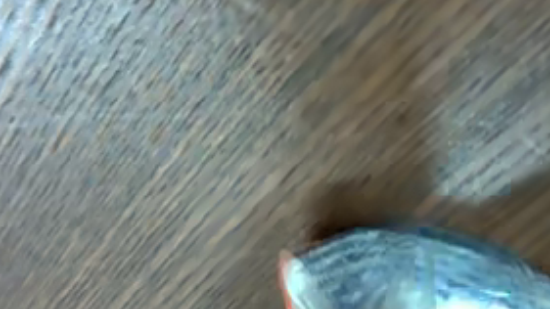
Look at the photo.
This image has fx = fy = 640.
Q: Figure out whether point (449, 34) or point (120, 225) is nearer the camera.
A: Point (449, 34).
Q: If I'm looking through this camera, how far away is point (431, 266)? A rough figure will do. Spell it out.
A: Four inches.
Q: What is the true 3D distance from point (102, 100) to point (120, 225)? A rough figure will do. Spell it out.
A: One inch.
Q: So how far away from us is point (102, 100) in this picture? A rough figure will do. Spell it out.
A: Four inches.
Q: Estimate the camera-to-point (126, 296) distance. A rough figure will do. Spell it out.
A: Five inches.
